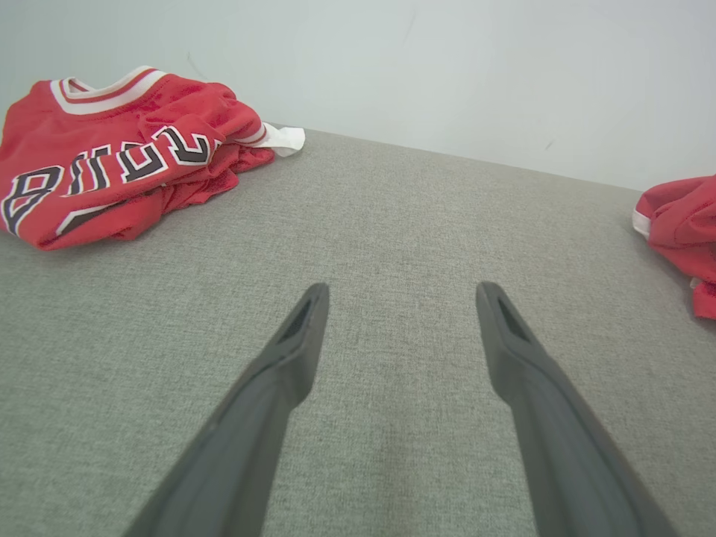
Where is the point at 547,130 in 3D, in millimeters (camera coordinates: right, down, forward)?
(318, -233, 586)

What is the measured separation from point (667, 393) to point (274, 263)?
0.812 ft

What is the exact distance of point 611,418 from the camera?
17.3cm

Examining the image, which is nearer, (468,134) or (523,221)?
(523,221)

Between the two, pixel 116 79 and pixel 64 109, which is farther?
pixel 116 79

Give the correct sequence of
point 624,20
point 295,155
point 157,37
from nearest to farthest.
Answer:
point 295,155
point 624,20
point 157,37

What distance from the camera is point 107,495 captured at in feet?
0.475

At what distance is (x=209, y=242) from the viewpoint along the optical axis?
0.247 meters

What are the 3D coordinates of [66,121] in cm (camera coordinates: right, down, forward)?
(-22.3, -11.2, 29.8)

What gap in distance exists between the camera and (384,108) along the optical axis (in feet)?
1.967

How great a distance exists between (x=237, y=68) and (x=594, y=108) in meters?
0.575

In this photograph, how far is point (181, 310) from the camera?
0.674ft

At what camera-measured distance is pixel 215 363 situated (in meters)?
0.184

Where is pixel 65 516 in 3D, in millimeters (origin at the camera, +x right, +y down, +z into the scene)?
(-112, 95, 140)

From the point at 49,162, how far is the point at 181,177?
0.297 feet

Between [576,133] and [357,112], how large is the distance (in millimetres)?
371

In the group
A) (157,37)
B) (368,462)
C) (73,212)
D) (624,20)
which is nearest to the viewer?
(368,462)

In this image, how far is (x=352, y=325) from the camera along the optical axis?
0.671 ft

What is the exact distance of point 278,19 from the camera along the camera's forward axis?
21.58 inches

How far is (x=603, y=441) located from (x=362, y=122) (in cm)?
62.3

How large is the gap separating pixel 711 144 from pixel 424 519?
0.789 m

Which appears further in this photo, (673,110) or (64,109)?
(673,110)

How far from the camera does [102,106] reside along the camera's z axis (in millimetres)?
296
